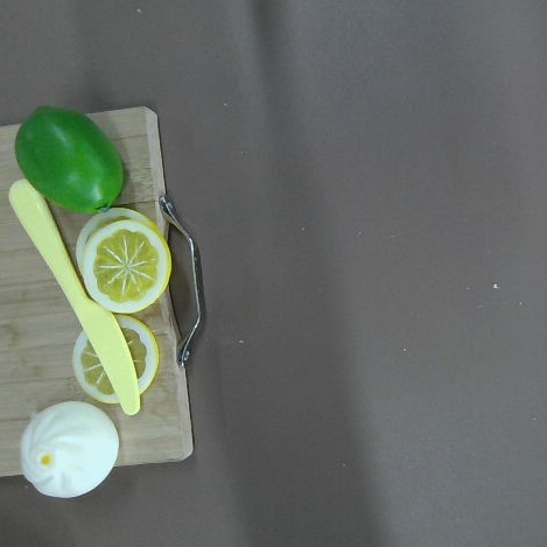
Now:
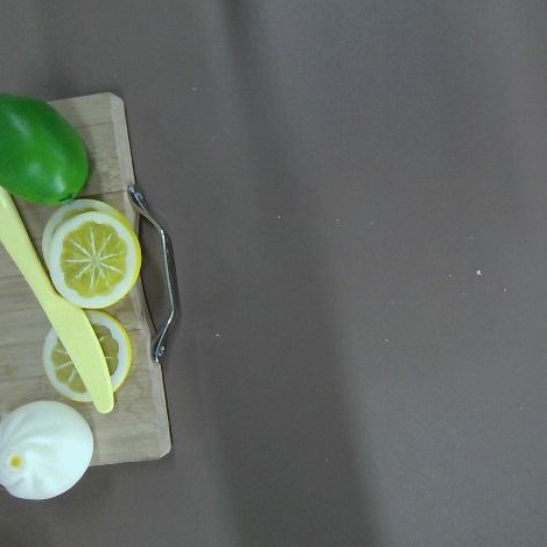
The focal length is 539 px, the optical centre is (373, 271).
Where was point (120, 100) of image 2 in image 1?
[154, 114]
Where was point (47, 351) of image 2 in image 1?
[76, 353]
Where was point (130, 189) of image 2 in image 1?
[161, 199]
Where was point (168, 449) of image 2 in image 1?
[190, 451]
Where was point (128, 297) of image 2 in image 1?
[157, 303]
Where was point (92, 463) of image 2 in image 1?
[117, 463]
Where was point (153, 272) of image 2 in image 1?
[181, 281]
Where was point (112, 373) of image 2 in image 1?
[139, 376]
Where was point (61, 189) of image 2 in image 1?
[98, 198]
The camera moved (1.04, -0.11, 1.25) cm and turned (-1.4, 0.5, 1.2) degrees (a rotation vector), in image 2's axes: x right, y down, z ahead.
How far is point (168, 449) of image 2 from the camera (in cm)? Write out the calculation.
In image 1: (190, 451)
Lens distortion: small
Without the rotation = (190, 451) rotated by (1.4, -0.5, -1.2) degrees = (190, 441)
Parallax in x = 190 - 168 = 22 px
Pixels from centre = 190 - 373 = -183 px
Depth = (focal length × move right - pixels from centre × move ahead) / parallax = (539 × 1.04 - (-183) × 1.25) / 22 = (560.56 - (-228.75)) / 22 = 789.31 / 22 = 35.9 cm
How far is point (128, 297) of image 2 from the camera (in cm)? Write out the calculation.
In image 1: (157, 303)
Lens distortion: small
Without the rotation = (157, 303) rotated by (1.4, -0.5, -1.2) degrees = (152, 294)
Parallax in x = 152 - 128 = 24 px
Pixels from centre = 152 - 373 = -221 px
Depth = (focal length × move right - pixels from centre × move ahead) / parallax = (539 × 1.04 - (-221) × 1.25) / 24 = (560.56 - (-276.25)) / 24 = 836.81 / 24 = 34.9 cm
